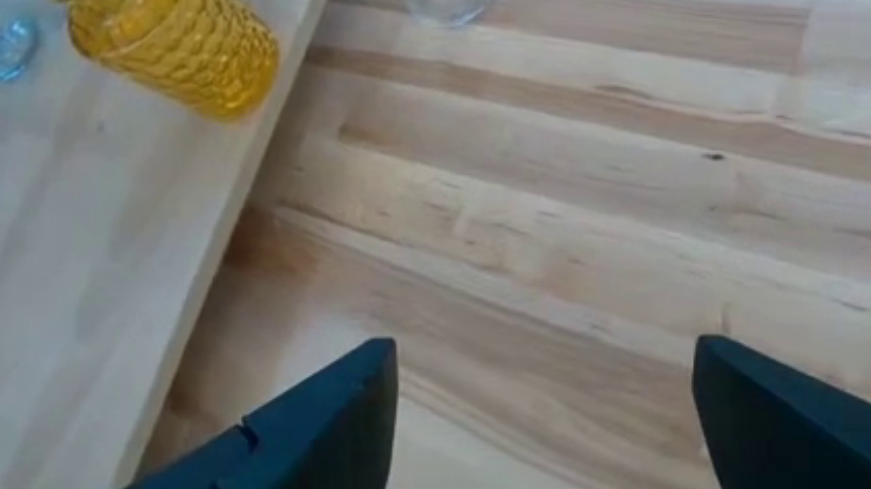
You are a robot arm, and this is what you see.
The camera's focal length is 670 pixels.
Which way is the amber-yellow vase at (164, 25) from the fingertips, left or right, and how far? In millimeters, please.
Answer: 157 millimeters left.
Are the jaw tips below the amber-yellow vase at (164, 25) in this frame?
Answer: Yes.
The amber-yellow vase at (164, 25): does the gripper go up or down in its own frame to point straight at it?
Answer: Up.
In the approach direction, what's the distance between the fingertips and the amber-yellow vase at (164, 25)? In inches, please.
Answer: 8.5 inches.
